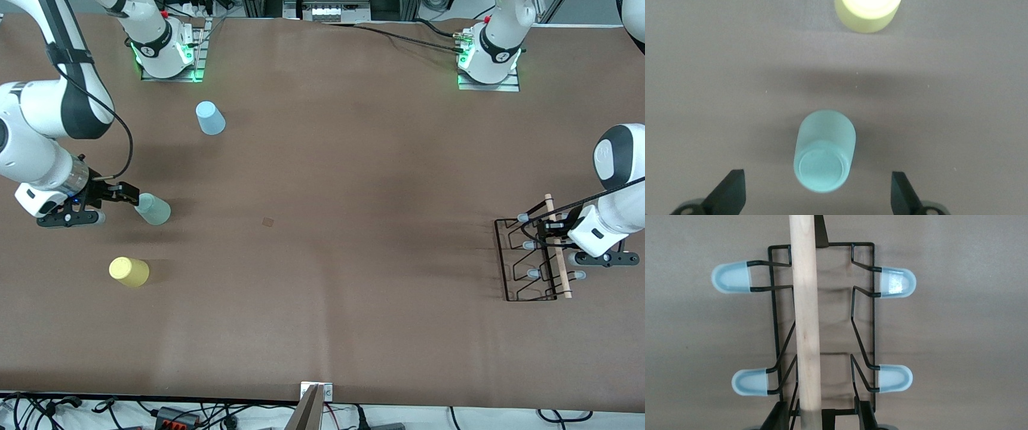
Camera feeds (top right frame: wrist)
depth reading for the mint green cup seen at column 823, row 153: 239 mm
